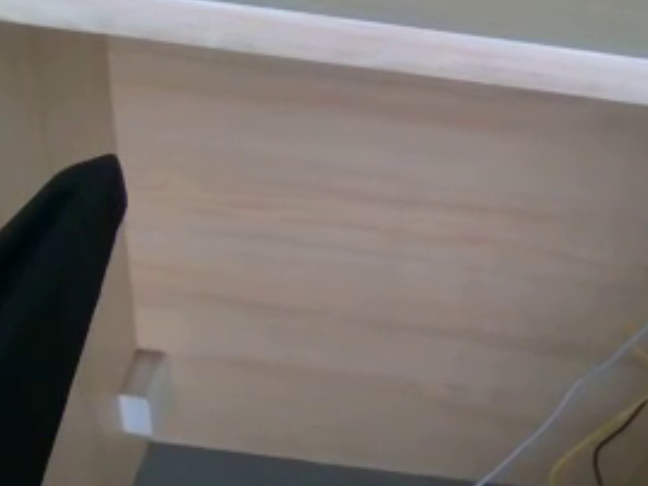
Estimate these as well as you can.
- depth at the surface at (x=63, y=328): 10.7 centimeters
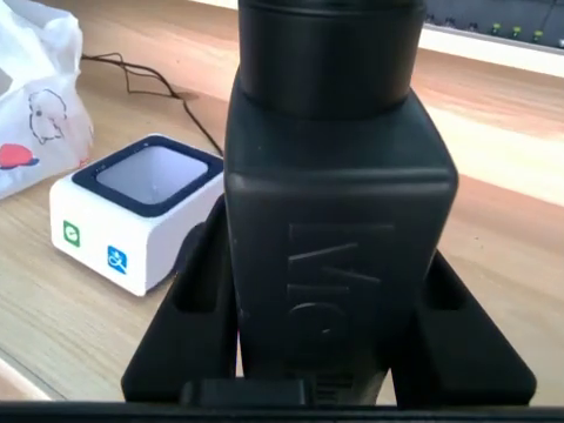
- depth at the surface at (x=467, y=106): 48.9 centimeters
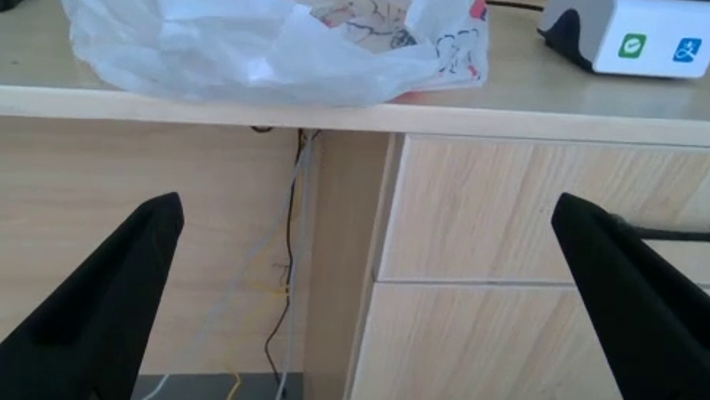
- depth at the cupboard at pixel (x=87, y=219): 85.3 centimeters
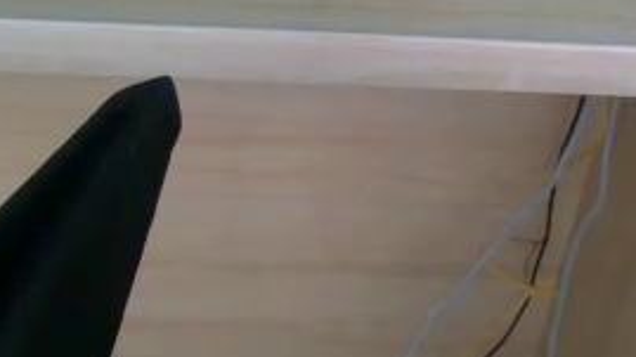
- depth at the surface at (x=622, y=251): 75.2 centimeters
